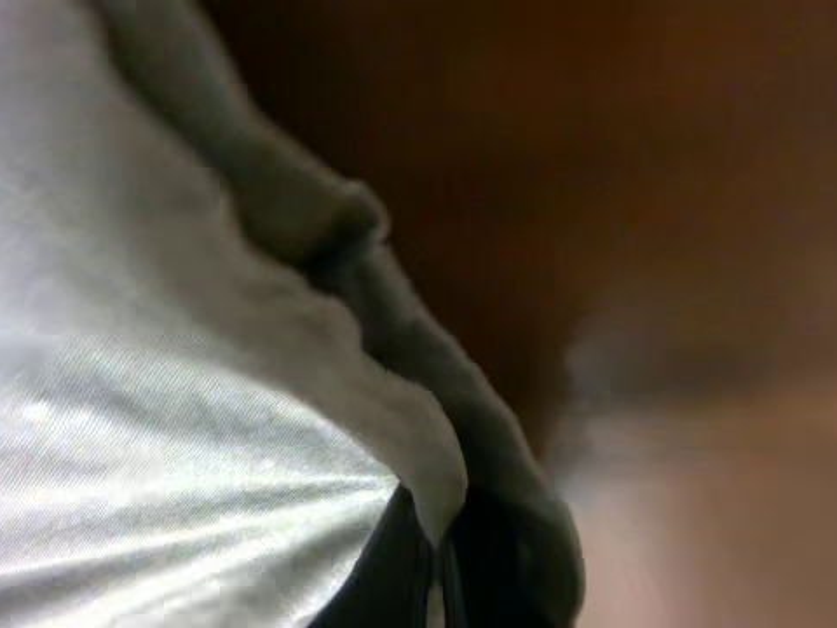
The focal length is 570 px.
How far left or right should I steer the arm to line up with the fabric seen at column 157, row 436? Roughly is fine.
The side-to-side move that centers the gripper on the fabric seen at column 157, row 436 is 2 inches to the left.

